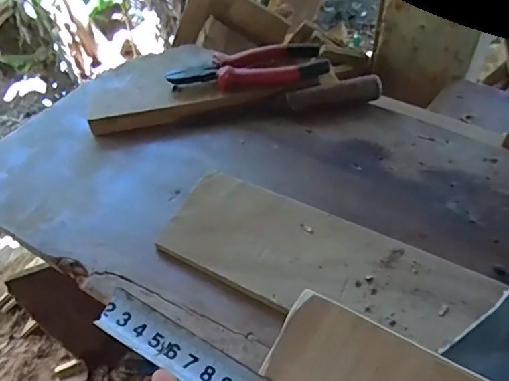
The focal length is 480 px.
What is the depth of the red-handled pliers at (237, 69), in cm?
56.9
